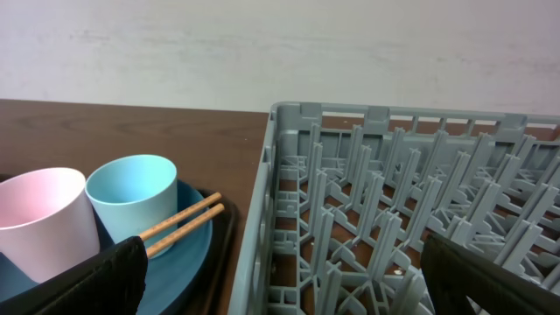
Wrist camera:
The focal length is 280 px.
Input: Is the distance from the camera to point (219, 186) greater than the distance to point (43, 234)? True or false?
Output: true
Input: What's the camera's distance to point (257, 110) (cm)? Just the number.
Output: 61.5
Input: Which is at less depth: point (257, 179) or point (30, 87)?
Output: point (257, 179)
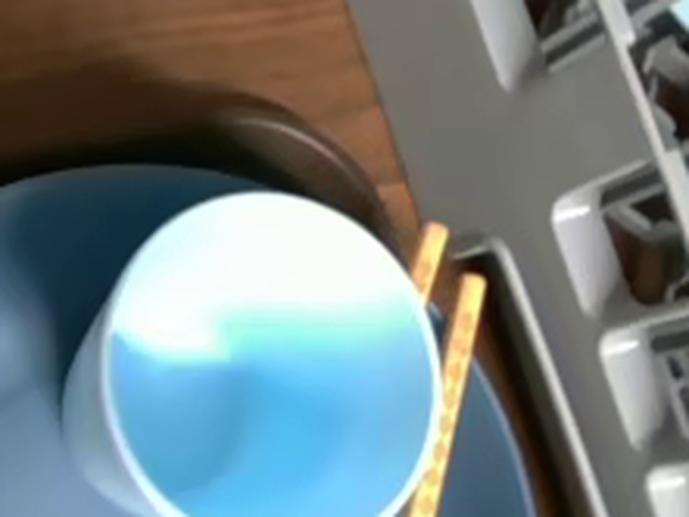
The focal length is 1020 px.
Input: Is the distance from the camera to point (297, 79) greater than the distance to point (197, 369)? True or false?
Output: true
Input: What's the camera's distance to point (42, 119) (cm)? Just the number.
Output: 29.0
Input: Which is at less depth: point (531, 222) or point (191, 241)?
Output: point (191, 241)
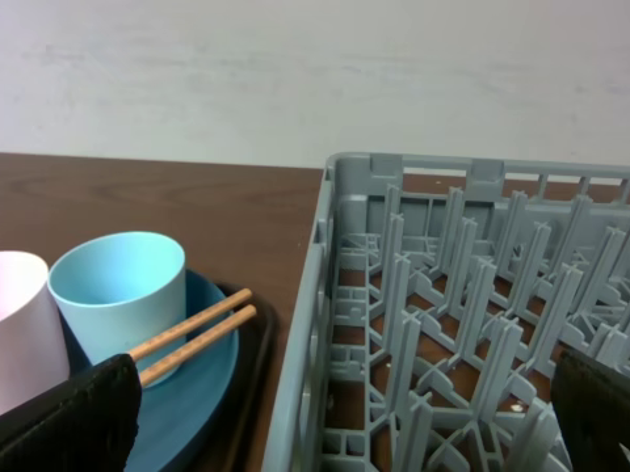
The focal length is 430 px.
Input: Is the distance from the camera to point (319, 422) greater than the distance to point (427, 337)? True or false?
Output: false
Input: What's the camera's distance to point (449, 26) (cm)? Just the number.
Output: 50.2
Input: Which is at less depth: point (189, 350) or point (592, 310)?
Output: point (189, 350)
